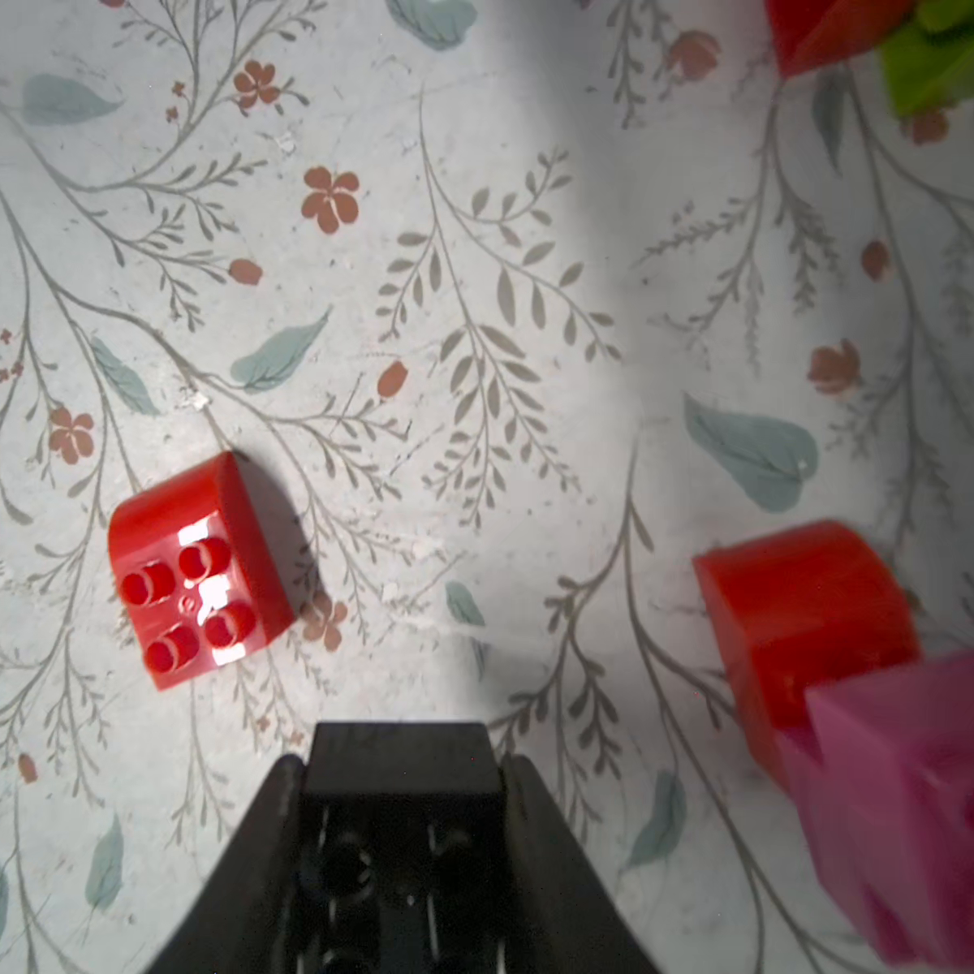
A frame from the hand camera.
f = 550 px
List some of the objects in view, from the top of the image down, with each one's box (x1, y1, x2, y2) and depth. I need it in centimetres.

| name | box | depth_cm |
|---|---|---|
| red toy brick | [108, 452, 295, 690] | 13.2 |
| red toy brick | [693, 521, 920, 786] | 11.3 |

